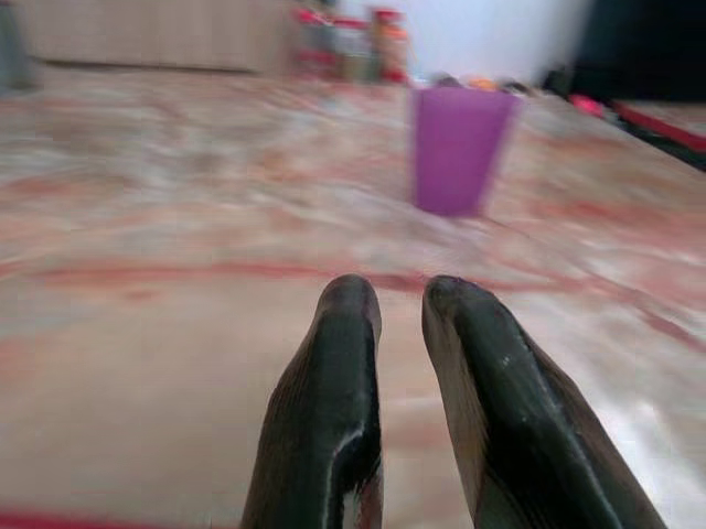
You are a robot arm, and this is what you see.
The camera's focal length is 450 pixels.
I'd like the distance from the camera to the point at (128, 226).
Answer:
25.0cm
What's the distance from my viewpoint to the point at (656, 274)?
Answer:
24.5cm
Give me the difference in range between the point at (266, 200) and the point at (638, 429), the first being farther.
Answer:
13.9cm
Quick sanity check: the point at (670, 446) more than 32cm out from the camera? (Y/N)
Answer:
N
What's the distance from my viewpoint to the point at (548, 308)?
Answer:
21.4cm
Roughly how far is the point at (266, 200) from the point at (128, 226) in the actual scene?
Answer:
8.3cm
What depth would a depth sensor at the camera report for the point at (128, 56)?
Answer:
94.5cm
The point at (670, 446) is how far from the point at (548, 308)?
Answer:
7.9cm
